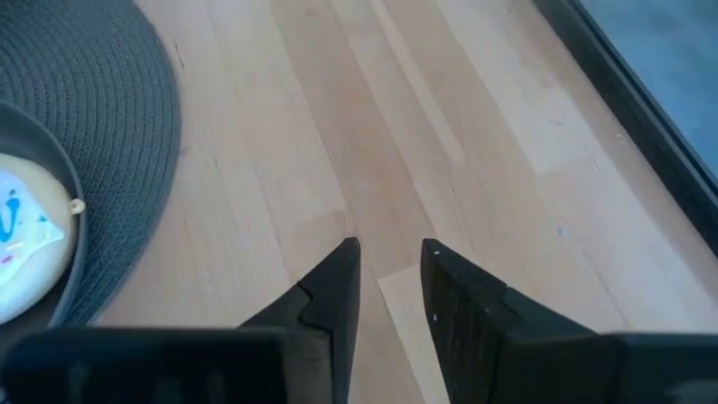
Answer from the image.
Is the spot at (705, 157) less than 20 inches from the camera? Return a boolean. true
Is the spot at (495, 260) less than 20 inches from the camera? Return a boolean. true
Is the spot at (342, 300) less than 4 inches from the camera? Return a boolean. true
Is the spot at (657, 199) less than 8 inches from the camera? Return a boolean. false
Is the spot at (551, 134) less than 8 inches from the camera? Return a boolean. false
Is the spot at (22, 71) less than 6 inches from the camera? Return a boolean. false
